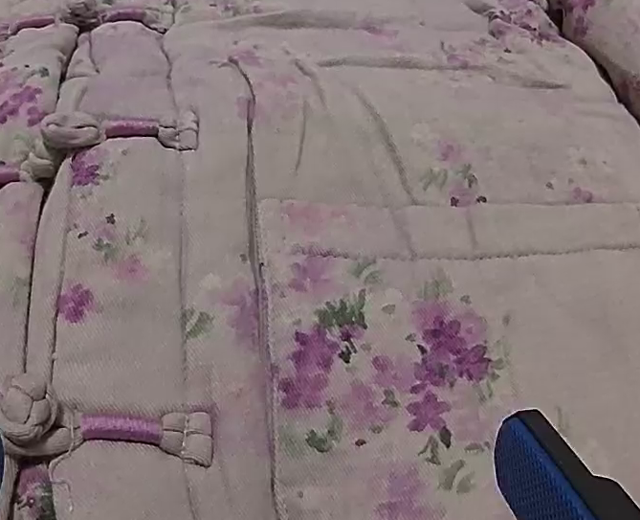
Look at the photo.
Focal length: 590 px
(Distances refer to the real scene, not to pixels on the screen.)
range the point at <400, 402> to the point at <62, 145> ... 0.153m
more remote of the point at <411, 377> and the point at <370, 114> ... the point at <370, 114>
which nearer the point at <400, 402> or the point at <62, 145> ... the point at <400, 402>
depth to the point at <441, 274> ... 0.205m
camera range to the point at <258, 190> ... 0.216m
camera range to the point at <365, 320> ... 0.190m
